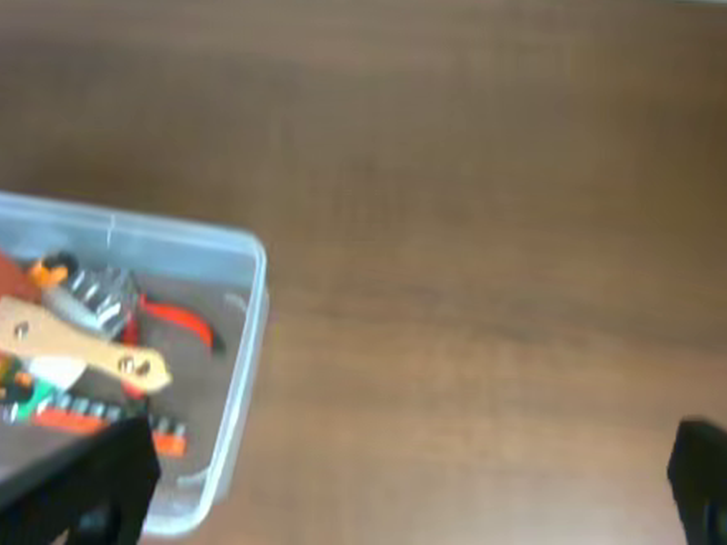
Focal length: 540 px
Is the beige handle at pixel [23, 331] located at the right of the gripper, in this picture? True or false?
False
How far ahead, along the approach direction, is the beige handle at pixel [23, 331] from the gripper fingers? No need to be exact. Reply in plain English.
The along-axis distance from the fingertips to the beige handle at pixel [23, 331] works out to 23 cm.
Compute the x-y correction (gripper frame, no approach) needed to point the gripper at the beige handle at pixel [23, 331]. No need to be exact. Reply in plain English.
In the gripper's frame, pointing the fingers straight at the beige handle at pixel [23, 331] calls for a shift of 26 cm to the left and 13 cm down.
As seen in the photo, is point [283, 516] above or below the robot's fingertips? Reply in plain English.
Point [283, 516] appears below the robot's fingertips in the photo.
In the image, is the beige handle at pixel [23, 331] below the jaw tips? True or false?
False.
